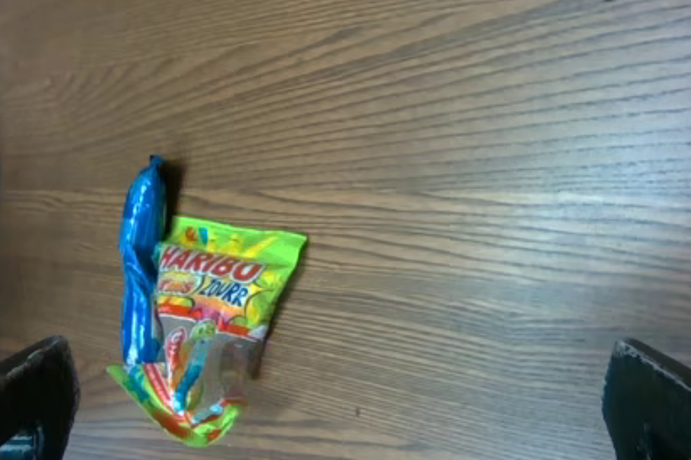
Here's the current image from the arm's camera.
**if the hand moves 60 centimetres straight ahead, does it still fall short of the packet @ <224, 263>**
nope

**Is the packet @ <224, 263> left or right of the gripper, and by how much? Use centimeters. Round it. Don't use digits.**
left eight centimetres

